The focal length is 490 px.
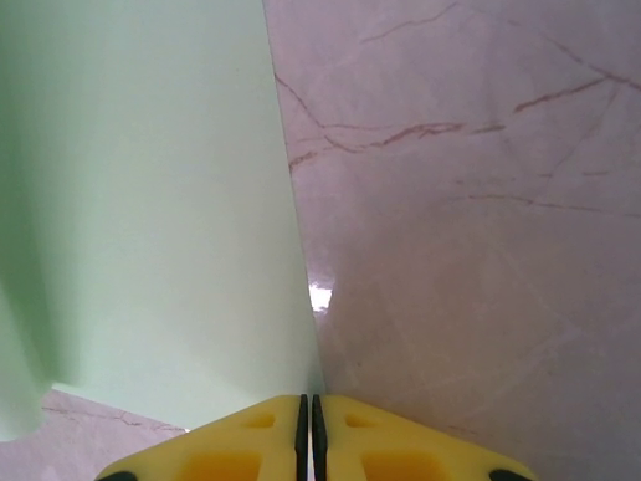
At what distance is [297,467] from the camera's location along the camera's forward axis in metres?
0.068

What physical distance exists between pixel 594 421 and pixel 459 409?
1.9 centimetres

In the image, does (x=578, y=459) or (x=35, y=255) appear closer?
(x=578, y=459)

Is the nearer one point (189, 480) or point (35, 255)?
point (189, 480)

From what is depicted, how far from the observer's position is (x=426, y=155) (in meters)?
0.068

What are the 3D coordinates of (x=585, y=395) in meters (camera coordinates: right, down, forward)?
(0.037, 0.021, 0.069)

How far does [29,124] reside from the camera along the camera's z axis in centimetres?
10.4

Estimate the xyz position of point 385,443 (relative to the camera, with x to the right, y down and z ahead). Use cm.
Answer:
(0.9, 2.9, 7.1)

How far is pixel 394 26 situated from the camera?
0.210 ft

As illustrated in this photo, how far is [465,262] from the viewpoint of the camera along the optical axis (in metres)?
0.070

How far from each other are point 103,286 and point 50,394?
0.196ft

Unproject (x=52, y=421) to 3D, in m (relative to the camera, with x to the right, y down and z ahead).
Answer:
(-0.085, 0.057, 0.151)

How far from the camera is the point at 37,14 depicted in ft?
0.300

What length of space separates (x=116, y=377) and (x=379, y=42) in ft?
0.336

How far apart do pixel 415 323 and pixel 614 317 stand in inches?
1.05

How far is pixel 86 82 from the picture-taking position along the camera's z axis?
0.091 meters

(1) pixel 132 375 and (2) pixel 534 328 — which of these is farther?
(1) pixel 132 375

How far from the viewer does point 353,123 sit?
0.071 metres

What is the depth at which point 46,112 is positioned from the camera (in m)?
0.099

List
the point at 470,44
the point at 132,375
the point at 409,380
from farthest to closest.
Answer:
1. the point at 132,375
2. the point at 409,380
3. the point at 470,44

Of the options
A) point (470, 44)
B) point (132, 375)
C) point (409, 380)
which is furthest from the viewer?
point (132, 375)

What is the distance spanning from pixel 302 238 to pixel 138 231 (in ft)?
0.125
